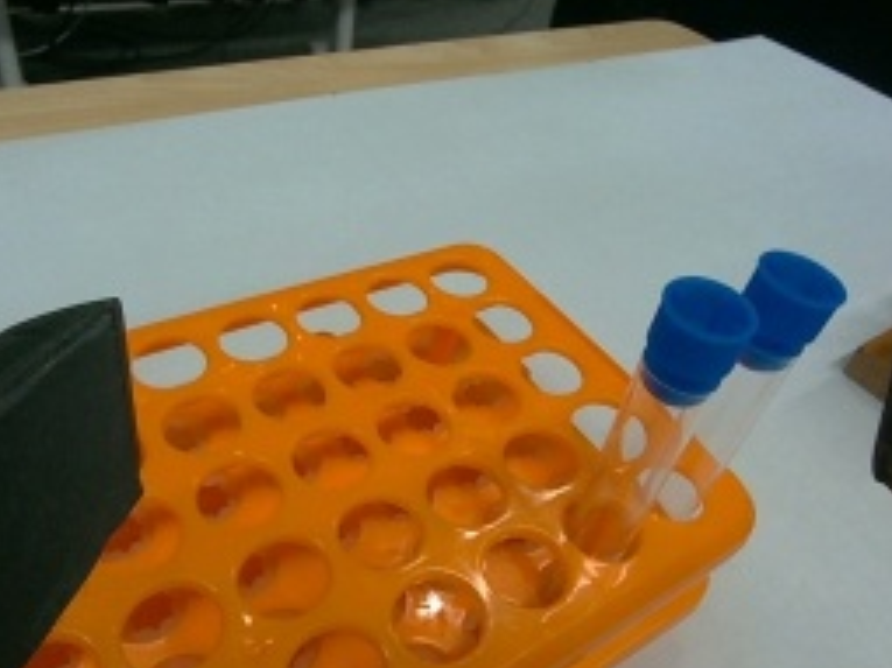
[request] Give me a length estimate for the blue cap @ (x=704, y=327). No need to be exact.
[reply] around 2 centimeters
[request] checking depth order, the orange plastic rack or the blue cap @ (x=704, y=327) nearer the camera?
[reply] the blue cap
